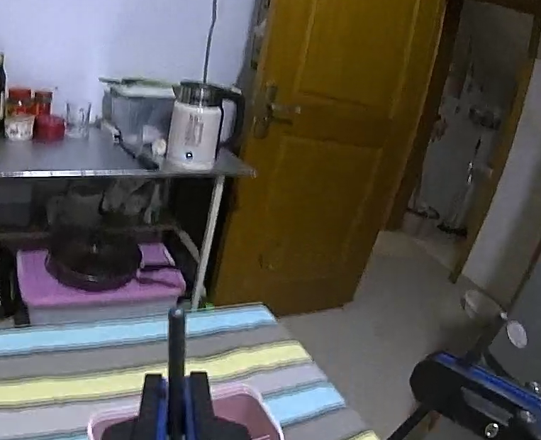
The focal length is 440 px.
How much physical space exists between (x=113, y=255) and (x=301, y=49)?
0.91 metres

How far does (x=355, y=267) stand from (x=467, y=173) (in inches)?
91.81

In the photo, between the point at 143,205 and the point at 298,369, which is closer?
the point at 298,369

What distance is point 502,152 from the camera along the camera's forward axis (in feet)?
8.23

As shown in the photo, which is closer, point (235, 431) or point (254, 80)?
point (235, 431)

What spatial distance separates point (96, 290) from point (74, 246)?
173mm

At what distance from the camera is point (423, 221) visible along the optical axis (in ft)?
11.55

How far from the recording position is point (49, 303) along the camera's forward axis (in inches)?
44.51

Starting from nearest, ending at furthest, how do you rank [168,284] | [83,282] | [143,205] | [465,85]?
[83,282]
[168,284]
[143,205]
[465,85]

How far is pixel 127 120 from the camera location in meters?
1.34

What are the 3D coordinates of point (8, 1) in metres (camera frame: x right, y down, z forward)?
(-0.785, -0.744, 1.096)

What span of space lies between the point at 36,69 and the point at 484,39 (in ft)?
11.02

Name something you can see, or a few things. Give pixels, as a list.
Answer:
- thin black chopstick [177,347]

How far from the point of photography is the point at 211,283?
1651mm

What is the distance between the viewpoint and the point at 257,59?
1.39 meters

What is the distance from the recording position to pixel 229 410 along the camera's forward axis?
34.9 centimetres

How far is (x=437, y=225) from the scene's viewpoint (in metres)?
3.70

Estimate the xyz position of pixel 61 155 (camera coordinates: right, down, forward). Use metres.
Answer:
(-0.581, -0.197, 1.126)
